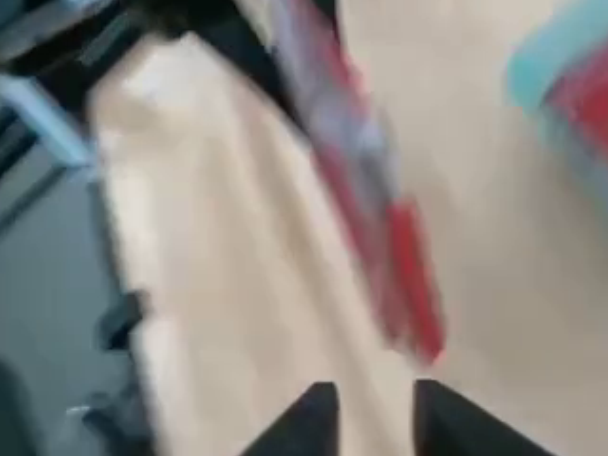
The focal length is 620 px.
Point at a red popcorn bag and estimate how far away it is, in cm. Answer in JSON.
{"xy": [341, 118], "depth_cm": 14.9}
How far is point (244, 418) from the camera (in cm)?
43.5
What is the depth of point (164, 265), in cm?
51.5
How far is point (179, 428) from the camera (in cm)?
46.7
